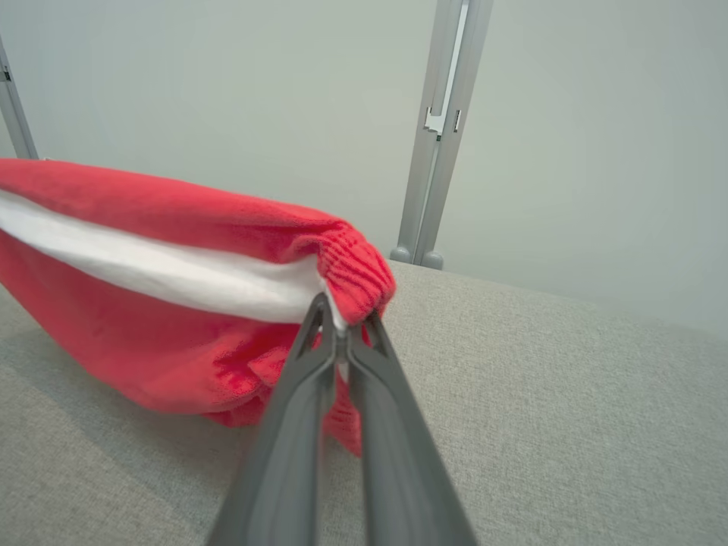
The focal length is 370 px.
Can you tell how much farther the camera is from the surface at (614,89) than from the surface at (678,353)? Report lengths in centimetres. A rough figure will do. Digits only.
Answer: 18
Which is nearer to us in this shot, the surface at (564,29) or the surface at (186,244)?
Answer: surface at (186,244)
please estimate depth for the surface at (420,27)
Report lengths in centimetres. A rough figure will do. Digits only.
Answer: 57
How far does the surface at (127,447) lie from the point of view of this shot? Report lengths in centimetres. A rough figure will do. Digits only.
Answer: 21
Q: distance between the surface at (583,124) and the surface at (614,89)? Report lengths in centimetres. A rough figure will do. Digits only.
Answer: 6
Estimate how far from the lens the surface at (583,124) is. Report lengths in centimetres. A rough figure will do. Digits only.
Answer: 59
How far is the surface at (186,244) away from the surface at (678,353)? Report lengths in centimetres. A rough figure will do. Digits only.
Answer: 45
